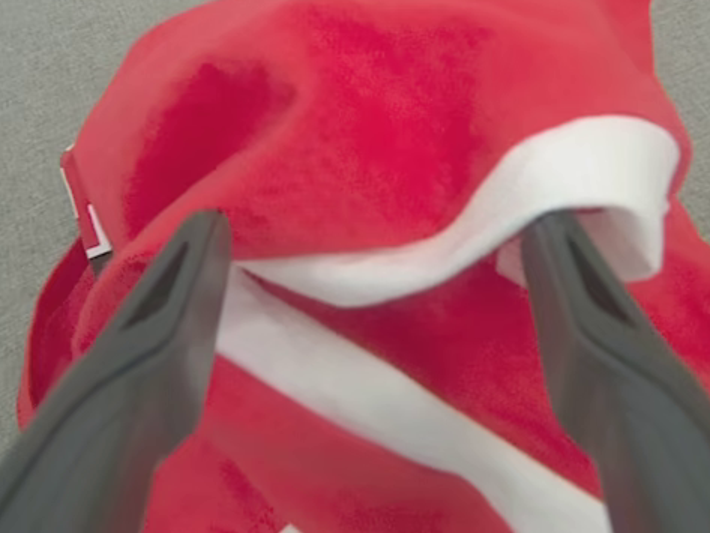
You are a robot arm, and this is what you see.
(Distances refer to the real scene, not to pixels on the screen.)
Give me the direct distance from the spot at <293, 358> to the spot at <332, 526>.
~2.9cm
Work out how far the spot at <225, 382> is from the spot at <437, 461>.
Estimated: 3.6cm.
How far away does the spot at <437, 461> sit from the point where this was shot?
12.0cm, roughly.
